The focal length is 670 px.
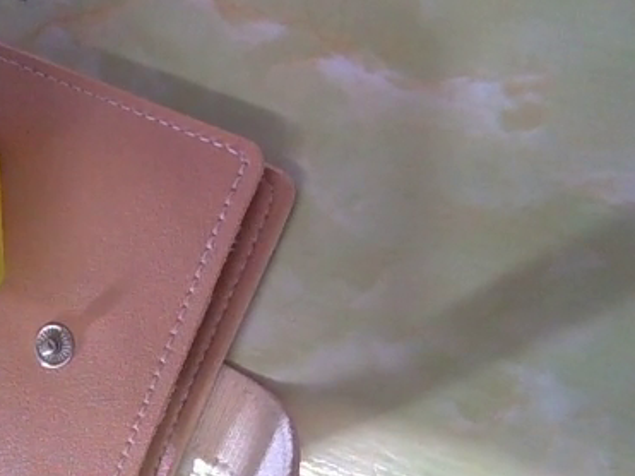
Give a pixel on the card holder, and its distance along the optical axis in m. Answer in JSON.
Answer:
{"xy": [105, 336], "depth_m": 0.135}

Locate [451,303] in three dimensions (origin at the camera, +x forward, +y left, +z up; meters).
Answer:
(0.126, -0.024, -0.012)

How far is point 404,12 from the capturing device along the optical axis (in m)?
0.125

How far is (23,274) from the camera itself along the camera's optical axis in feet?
0.454

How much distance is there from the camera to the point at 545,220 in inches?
4.76

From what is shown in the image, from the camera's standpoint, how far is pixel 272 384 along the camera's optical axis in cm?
13.5

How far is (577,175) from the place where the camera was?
0.119 m

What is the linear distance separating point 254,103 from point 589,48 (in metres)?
0.060

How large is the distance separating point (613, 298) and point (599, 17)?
47 millimetres

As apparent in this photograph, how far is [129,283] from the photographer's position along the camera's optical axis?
0.441ft

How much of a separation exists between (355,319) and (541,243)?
36 millimetres

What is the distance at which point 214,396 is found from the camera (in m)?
0.137

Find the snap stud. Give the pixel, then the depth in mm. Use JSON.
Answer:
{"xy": [53, 345], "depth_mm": 138}

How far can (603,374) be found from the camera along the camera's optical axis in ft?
0.392

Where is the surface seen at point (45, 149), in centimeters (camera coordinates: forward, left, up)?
(13.7, 5.8, 1.9)

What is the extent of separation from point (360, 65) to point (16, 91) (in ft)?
0.240
